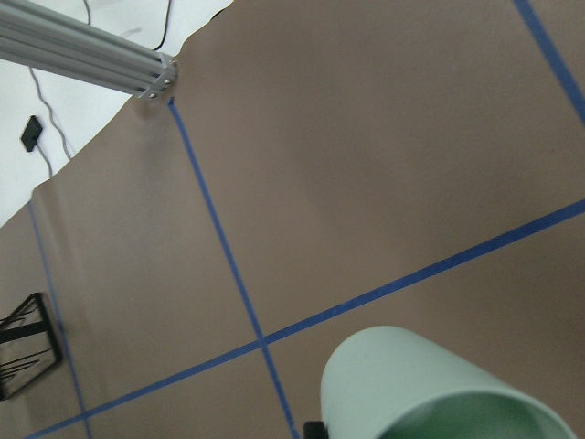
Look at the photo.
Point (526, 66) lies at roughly thirty-seven centimetres from the camera.
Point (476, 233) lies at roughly forty centimetres from the camera.
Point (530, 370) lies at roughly thirty-eight centimetres from the camera.
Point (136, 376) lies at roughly sixty-nine centimetres from the camera.
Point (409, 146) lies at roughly forty-three centimetres from the camera.
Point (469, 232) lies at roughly forty centimetres from the camera.
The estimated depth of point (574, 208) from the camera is thirty-six centimetres.
